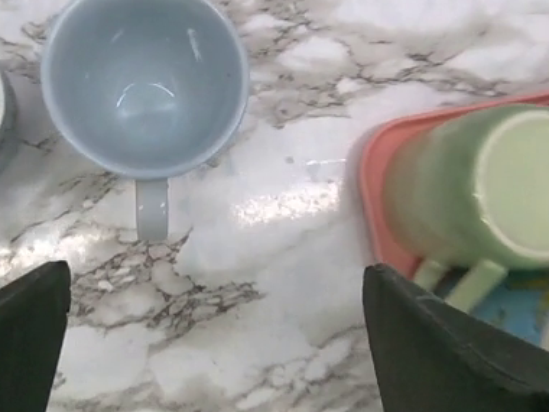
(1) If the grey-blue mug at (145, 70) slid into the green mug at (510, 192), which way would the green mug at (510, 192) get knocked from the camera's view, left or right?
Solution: right
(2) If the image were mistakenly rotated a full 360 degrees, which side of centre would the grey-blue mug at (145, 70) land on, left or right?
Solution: left
